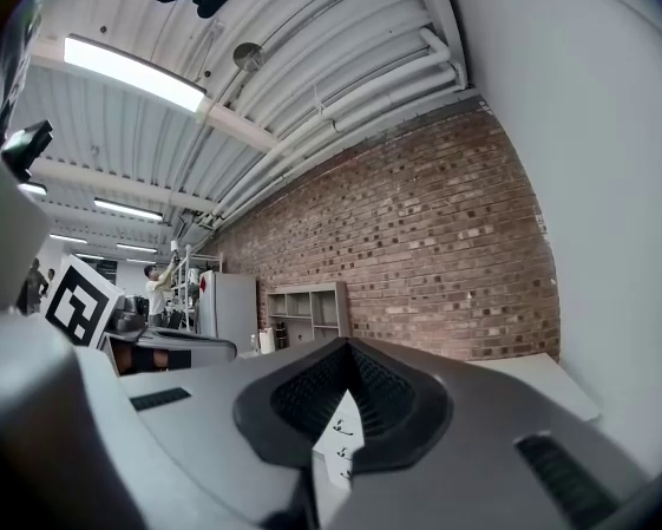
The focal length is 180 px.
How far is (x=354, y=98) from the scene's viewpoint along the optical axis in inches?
36.25

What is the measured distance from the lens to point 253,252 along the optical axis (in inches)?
91.36

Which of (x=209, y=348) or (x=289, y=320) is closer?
(x=209, y=348)

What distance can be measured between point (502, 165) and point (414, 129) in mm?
703

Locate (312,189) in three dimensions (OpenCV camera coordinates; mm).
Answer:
(-197, -753, 1701)

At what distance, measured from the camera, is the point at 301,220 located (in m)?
1.76

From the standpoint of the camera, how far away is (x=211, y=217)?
2.56 meters

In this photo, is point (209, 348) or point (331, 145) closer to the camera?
point (209, 348)

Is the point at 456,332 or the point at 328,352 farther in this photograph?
the point at 456,332

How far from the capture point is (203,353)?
0.15 m

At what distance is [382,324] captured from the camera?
116.7 centimetres

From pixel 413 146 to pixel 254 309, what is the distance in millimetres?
2249

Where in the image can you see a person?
(155, 287)

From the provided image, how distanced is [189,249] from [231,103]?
2.23 meters

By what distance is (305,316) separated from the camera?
4.629ft

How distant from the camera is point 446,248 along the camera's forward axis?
94.1 cm

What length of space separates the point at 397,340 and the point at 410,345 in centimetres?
9.1

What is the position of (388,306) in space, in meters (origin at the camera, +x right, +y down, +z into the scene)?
(0.384, 0.281, 1.150)
